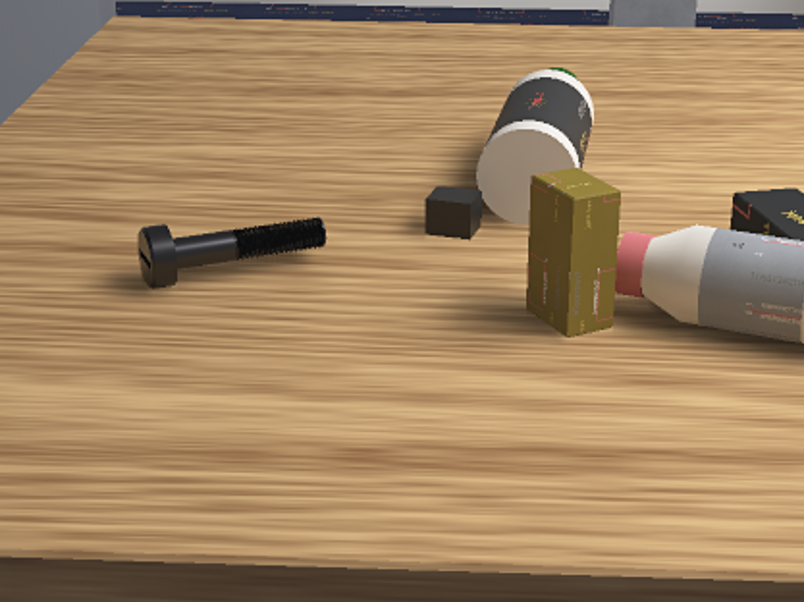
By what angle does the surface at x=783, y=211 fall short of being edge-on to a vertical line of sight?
90 degrees

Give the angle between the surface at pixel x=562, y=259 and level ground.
90 degrees

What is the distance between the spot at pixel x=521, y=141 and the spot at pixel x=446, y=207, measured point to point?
5.4 centimeters

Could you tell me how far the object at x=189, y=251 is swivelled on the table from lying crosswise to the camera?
23 degrees

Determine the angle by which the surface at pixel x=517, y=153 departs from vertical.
0 degrees

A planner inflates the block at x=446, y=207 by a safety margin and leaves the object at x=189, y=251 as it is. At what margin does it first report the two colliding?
6.3 centimeters

